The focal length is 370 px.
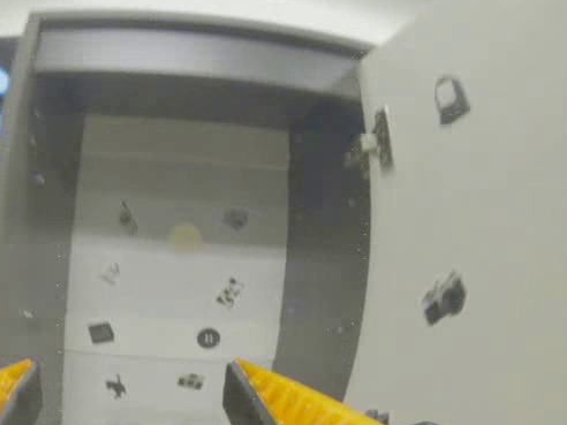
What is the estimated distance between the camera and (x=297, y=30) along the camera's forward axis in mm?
382

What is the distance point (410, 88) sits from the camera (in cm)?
33.4

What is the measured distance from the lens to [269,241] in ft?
2.036

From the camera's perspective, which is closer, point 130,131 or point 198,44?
point 198,44

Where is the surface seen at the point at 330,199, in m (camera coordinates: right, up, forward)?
(0.065, 0.019, 0.503)

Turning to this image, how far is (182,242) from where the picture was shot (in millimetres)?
568

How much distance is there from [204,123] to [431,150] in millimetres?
413

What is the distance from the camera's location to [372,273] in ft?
1.270

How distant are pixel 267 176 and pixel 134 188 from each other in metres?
0.226

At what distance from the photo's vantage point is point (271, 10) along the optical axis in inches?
54.00

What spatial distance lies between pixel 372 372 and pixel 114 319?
39.6 centimetres

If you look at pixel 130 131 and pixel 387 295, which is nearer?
pixel 387 295

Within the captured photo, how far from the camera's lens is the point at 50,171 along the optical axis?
15.04 inches

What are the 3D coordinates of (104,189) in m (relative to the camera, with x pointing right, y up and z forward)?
(-0.278, 0.044, 0.533)

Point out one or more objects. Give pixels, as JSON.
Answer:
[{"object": "tall grey shoe cabinet", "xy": [9, 262]}]

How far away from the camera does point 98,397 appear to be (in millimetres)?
480

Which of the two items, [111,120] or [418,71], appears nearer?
[418,71]

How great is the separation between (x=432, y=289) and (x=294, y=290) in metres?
0.309
